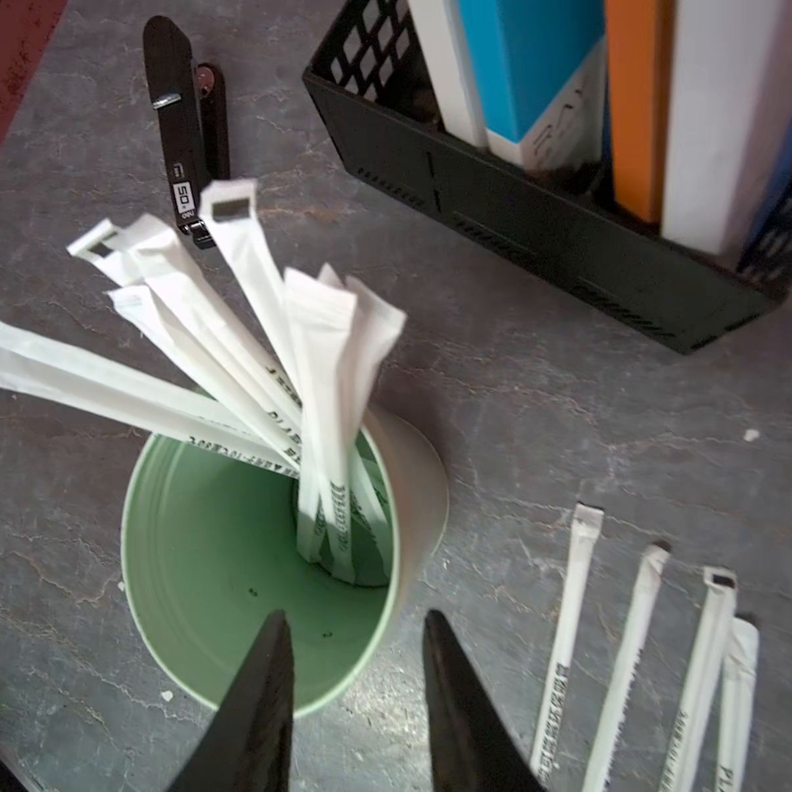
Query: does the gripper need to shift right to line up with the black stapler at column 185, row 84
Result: nope
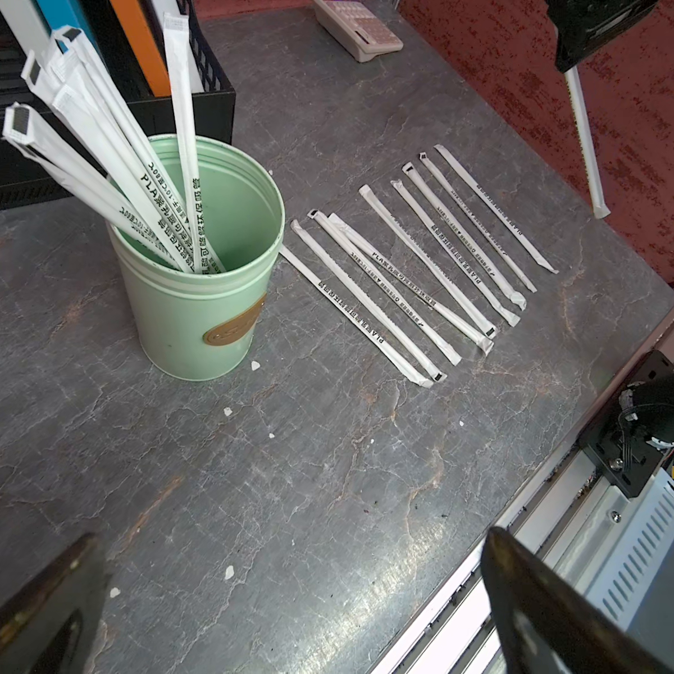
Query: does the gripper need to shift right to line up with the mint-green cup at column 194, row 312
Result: nope
